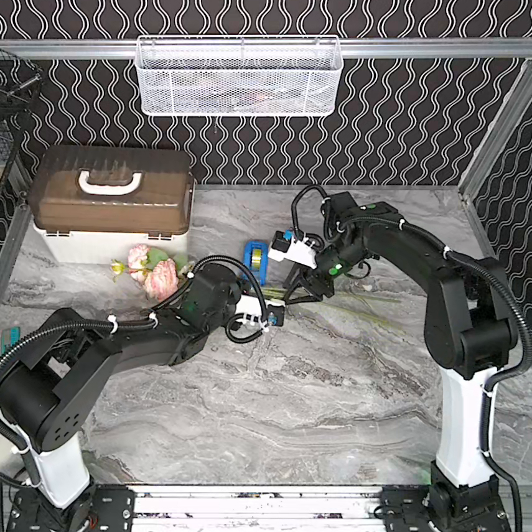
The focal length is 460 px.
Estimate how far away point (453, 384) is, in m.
0.595
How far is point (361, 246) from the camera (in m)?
0.755
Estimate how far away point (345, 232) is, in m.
0.763
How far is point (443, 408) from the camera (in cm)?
64.8
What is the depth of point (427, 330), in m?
0.604
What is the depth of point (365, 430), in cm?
84.4
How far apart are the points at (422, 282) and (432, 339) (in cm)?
7.5
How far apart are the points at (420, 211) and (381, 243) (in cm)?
55.0
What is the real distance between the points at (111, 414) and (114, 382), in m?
0.061
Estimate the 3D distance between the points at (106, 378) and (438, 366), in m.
0.416
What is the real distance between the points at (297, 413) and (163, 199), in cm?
57.1
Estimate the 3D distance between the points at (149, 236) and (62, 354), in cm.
44.1
